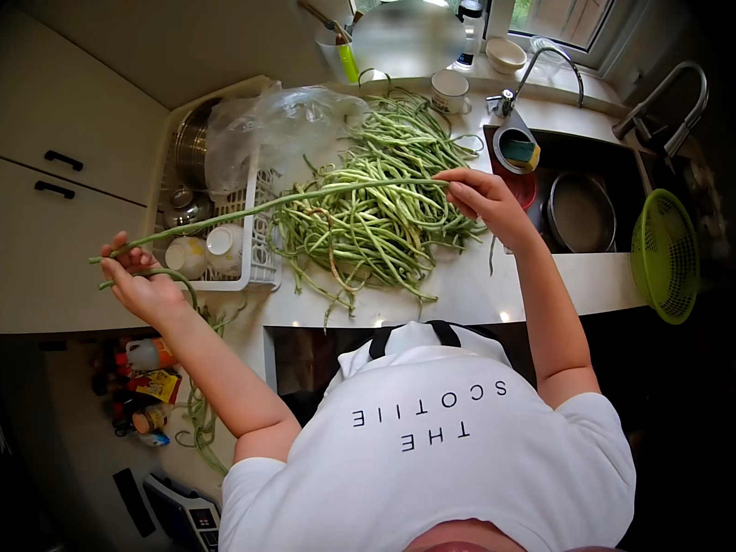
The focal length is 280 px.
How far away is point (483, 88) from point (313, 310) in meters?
0.717

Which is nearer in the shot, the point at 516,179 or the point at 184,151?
the point at 184,151

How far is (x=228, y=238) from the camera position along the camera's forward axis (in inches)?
20.51

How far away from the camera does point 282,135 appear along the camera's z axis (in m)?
0.479

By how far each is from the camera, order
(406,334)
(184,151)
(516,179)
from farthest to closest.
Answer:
(516,179)
(184,151)
(406,334)

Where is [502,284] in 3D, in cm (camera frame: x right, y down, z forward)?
(29.4, 2.0, 56.5)

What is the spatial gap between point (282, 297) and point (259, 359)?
16.8cm

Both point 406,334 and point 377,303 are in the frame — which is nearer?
point 406,334

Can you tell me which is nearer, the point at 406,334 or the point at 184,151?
the point at 406,334

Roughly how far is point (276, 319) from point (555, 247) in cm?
84.1

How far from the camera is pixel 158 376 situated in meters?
0.620

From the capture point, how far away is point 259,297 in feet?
2.080

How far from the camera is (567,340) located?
0.308 m

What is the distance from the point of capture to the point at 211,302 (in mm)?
659

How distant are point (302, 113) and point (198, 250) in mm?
398

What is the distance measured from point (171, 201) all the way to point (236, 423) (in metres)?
0.551

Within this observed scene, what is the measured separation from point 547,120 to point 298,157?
0.690m

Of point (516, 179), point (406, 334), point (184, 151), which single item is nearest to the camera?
point (406, 334)

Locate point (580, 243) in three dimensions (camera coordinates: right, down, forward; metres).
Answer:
(0.622, -0.089, 0.645)

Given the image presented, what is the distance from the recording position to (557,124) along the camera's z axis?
1.841 ft

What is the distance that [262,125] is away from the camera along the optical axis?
44.8 cm

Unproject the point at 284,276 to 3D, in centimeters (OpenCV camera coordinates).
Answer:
(-19.2, 0.1, 63.2)

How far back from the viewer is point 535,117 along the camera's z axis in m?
0.558
